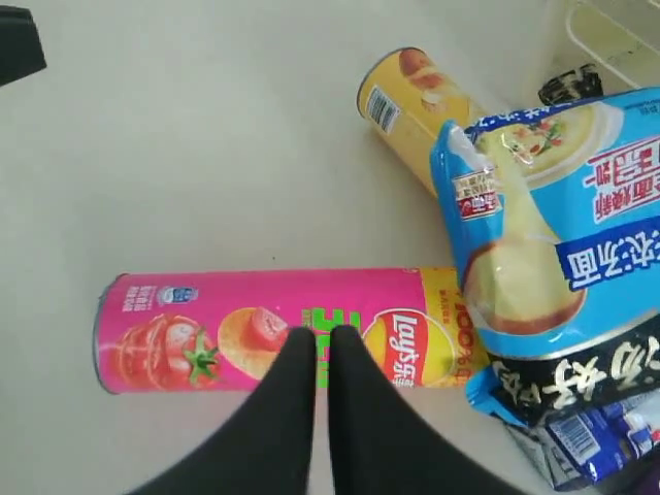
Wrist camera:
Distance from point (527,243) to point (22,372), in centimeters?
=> 30.1
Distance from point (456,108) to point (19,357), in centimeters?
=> 32.1
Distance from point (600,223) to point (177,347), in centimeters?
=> 20.0
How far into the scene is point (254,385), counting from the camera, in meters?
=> 0.251
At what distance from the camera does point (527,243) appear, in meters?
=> 0.221
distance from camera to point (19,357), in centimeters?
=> 32.0
